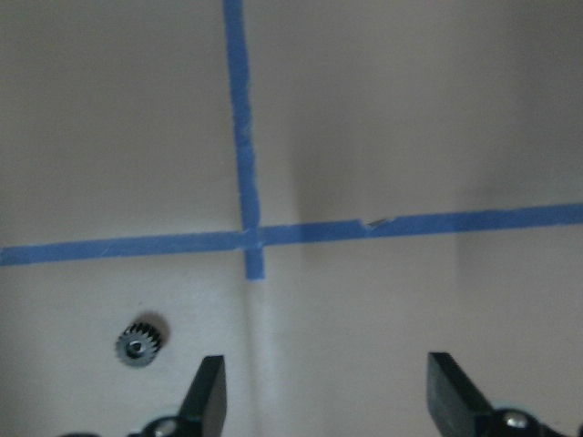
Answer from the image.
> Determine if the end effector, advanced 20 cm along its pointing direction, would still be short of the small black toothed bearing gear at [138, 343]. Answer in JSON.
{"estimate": false}
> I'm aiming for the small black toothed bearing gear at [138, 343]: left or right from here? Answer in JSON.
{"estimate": "left"}
